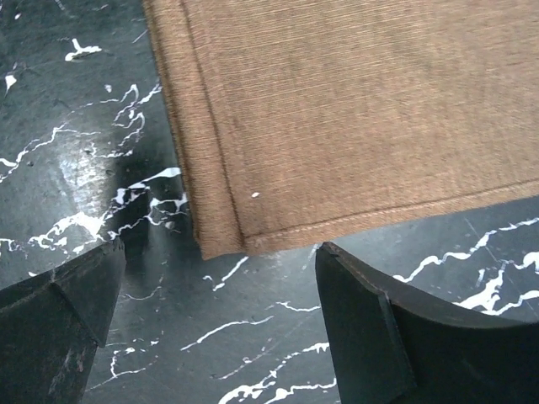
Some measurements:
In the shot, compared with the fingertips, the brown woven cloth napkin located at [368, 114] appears higher.
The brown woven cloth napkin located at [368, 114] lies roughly 0.103 metres from the fingertips.
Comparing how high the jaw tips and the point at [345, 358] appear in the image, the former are higher.
